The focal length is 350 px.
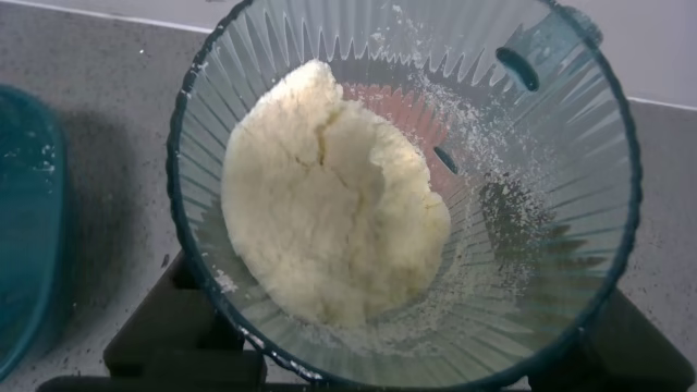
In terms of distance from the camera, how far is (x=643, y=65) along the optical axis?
39.5 cm

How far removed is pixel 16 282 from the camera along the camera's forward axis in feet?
0.84

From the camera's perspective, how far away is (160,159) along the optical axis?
0.32 meters

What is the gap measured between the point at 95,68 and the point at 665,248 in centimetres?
60.3

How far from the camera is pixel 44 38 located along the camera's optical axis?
0.35 metres

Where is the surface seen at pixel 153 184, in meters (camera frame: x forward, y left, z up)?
(0.304, 0.166, 0.013)

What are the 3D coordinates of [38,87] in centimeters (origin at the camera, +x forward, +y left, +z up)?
(32.7, 28.7, 10.5)

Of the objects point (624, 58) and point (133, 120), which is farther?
point (624, 58)

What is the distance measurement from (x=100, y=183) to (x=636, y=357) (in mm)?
353

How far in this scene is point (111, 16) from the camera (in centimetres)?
37.1

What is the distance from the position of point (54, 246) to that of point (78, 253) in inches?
3.68

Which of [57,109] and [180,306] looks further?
[57,109]

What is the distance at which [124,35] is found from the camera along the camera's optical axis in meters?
0.37

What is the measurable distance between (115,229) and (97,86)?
0.500 feet

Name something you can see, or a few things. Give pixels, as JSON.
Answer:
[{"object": "powder", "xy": [326, 196]}]

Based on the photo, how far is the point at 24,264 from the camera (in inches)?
10.33

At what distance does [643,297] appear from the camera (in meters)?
0.33

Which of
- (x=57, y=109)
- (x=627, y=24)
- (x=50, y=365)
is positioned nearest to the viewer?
(x=50, y=365)
